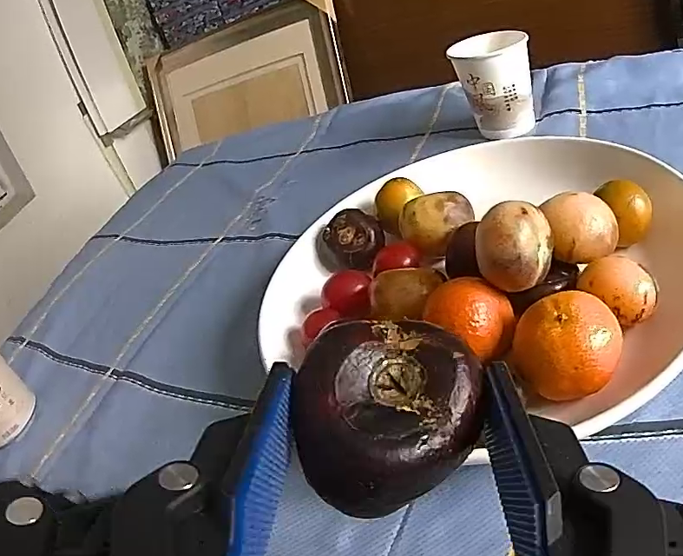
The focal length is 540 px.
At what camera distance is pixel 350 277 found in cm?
30.5

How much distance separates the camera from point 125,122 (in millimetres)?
1548

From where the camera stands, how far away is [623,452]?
0.195m

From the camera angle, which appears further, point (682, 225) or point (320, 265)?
point (320, 265)

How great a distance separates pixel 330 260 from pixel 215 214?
0.754ft

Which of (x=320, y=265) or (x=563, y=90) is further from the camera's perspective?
(x=563, y=90)

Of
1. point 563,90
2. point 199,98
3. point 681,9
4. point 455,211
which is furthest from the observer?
point 199,98

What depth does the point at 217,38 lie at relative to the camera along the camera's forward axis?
1.394 m

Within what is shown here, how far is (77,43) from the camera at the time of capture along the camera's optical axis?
53.55 inches

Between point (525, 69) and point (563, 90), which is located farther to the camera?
point (563, 90)

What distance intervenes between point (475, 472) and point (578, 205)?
0.138 meters

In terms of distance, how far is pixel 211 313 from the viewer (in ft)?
1.300

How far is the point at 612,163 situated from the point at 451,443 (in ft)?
0.902

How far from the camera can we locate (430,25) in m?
1.198

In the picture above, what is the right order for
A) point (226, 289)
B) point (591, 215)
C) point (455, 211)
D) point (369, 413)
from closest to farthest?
1. point (369, 413)
2. point (591, 215)
3. point (455, 211)
4. point (226, 289)

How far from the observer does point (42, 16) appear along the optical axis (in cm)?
124.6

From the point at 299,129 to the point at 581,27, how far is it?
828mm

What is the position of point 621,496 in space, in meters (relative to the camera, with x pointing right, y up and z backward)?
(0.042, -0.034, -0.068)

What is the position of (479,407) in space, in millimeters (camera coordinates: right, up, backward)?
(29, -29, -111)

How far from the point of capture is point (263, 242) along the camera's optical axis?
45.5 centimetres

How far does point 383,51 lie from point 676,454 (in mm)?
1282

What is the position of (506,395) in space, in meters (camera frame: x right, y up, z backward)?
(0.033, -0.024, -0.103)

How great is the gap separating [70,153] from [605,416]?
1.570m
